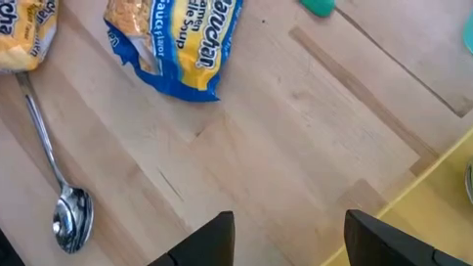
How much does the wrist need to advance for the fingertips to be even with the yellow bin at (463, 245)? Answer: 4.2 inches
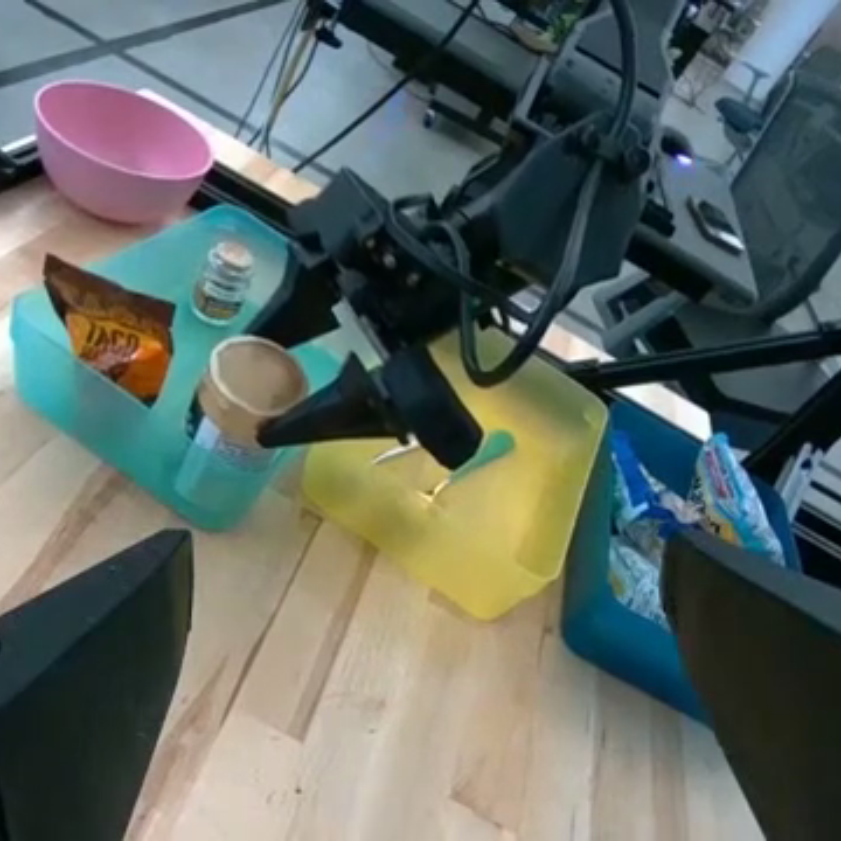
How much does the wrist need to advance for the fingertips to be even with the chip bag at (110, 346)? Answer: 13.5 inches
